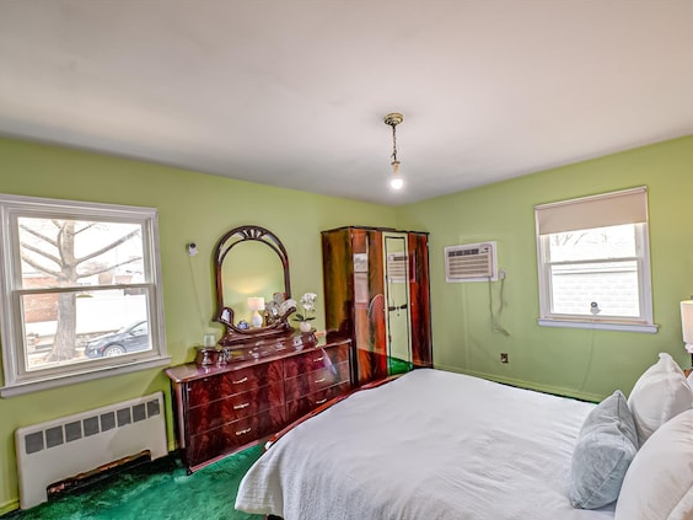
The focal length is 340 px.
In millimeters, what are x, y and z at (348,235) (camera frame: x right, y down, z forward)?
(17, -280, 3834)

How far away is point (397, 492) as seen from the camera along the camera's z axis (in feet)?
4.42

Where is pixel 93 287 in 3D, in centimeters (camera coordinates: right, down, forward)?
(-194, 21, 255)

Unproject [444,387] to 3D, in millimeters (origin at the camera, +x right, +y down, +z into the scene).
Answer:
(701, 920, 2466)

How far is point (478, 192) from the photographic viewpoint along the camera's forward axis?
417 centimetres

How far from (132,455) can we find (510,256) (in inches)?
160

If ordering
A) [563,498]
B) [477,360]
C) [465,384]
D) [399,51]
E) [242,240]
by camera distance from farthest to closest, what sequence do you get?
[477,360] → [242,240] → [465,384] → [399,51] → [563,498]

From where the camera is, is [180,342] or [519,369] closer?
[180,342]

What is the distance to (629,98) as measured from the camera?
2.12m

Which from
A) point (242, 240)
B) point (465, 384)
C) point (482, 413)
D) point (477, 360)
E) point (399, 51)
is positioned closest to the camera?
point (399, 51)

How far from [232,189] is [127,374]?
1.86 m

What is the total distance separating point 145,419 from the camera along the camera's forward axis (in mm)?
2632

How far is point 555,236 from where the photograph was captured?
12.0 feet

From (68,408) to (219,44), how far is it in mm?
2626

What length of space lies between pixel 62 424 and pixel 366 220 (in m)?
3.72

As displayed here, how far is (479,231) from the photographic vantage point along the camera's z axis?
416cm

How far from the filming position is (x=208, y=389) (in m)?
2.63

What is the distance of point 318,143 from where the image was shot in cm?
255

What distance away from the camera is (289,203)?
151 inches

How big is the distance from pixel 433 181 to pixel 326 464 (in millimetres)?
3054

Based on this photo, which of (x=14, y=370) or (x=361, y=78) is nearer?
(x=361, y=78)

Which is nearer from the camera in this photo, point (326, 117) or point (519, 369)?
point (326, 117)

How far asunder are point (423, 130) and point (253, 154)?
1.32 meters
